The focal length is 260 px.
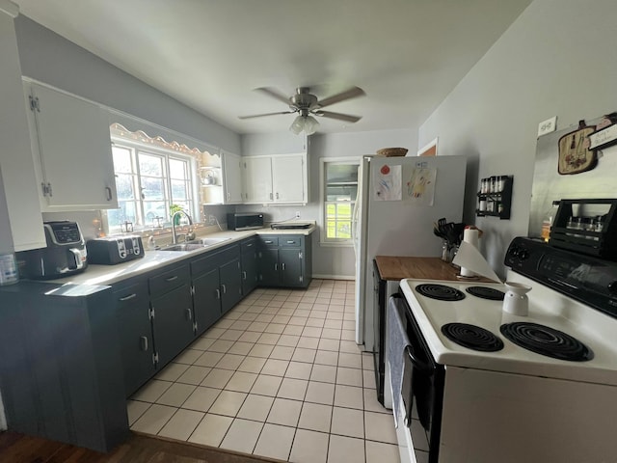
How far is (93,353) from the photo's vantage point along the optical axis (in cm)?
135

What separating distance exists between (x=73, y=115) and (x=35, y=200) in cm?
64

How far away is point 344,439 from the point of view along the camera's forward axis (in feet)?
4.87

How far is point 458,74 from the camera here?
2164mm

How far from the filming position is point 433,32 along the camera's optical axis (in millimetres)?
1632

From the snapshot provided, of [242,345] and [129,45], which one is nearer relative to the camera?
[129,45]

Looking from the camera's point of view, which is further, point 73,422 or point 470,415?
point 73,422

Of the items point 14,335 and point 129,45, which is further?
point 129,45

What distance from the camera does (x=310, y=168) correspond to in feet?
13.8

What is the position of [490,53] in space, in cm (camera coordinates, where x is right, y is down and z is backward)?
(126, -123, -178)

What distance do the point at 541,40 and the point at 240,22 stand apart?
162 cm

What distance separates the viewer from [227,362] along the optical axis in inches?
86.1

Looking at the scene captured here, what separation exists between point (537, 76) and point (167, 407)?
2909 millimetres

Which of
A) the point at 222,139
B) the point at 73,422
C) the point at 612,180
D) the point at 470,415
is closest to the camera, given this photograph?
the point at 470,415

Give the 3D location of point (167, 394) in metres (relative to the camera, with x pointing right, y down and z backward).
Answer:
(-1.01, 1.16, -1.83)

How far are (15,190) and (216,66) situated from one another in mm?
1509

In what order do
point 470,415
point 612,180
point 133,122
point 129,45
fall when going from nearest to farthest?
1. point 470,415
2. point 612,180
3. point 129,45
4. point 133,122

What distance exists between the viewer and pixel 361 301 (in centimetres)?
226

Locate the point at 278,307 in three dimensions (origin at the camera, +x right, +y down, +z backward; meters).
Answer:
(-0.39, 0.97, -3.29)

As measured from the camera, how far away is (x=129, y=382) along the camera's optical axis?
1.72m

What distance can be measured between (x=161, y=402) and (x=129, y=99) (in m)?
2.38

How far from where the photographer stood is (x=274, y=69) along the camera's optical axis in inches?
82.2

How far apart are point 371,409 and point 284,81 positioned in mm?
2649
